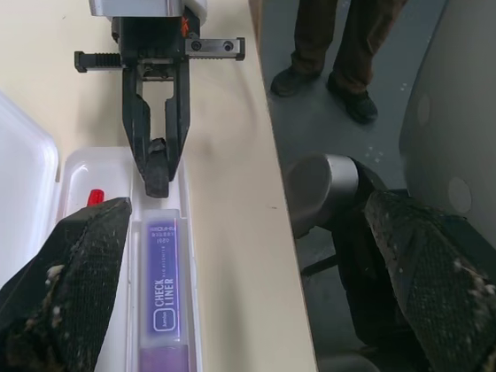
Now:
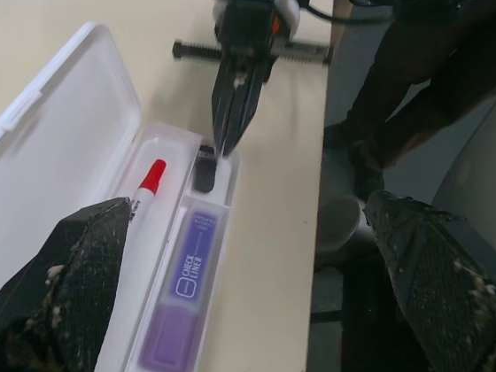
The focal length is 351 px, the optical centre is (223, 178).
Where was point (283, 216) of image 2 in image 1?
[247, 202]
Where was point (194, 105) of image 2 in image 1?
[117, 114]
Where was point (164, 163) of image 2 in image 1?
[100, 192]
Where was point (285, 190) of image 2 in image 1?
[240, 174]
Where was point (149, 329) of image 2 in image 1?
out of view
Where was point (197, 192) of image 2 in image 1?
[146, 209]
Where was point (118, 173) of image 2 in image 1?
[52, 218]
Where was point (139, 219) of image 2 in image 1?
hidden
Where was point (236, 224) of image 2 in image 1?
[199, 228]
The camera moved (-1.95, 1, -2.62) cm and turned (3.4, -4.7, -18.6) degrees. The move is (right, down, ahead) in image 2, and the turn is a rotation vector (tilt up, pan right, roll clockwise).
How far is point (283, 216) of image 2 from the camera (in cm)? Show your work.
Same point in image 1: (247, 202)
Lens distortion: small
Without the rotation = (247, 202) rotated by (-3.4, 4.7, 18.6) degrees = (263, 234)
Shift in x = 263 - 283 = -20 px
Pixels from centre = 263 - 223 = 40 px
Depth = (focal length · move right - pixels from centre · move ahead) / shift = (351 · (-1.95) - 40 · (-2.62)) / (-20) = (-684.45 - (-104.8)) / (-20) = -579.65 / (-20) = 29.0 cm
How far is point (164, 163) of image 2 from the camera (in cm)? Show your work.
Same point in image 1: (100, 192)
Lens distortion: small
Without the rotation = (100, 192) rotated by (-3.4, 4.7, 18.6) degrees = (130, 177)
Shift in x = 130 - 164 = -34 px
Pixels from centre = 130 - 223 = -93 px
Depth = (focal length · move right - pixels from centre · move ahead) / shift = (351 · (-1.95) - (-93) · (-2.62)) / (-34) = (-684.45 - 243.66) / (-34) = -928.11 / (-34) = 27.3 cm
